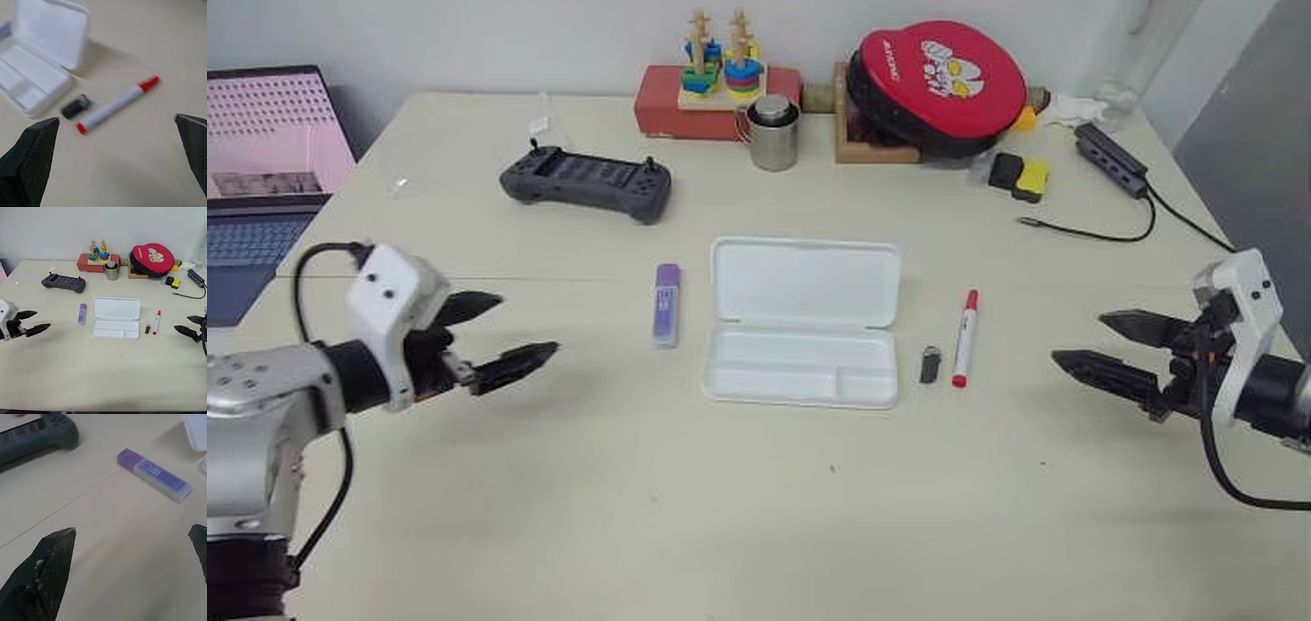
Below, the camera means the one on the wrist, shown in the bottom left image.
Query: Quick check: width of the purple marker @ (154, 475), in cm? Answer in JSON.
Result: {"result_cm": 2.6}
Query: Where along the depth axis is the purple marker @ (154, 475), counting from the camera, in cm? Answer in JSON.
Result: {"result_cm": 22.0}
